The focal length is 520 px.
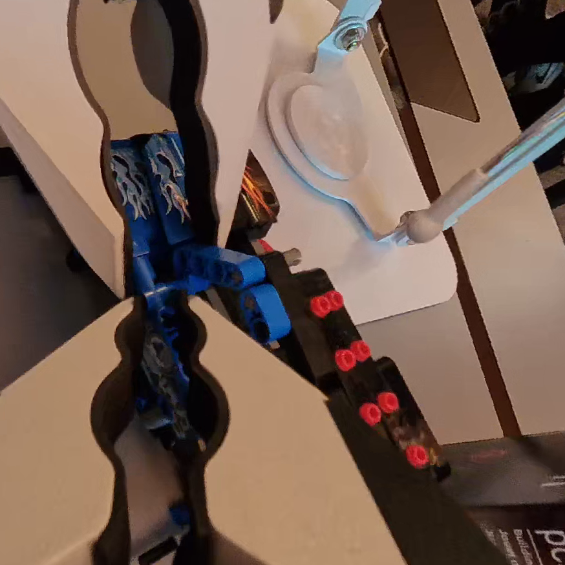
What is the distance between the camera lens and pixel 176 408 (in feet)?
0.497

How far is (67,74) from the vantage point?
0.114 meters

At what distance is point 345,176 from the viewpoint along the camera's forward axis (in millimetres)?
327

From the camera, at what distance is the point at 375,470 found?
83mm

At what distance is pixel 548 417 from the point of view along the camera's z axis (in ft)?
1.280

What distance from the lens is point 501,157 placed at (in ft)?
0.830

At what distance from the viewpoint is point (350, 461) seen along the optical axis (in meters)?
0.083

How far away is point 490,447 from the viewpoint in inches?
8.29
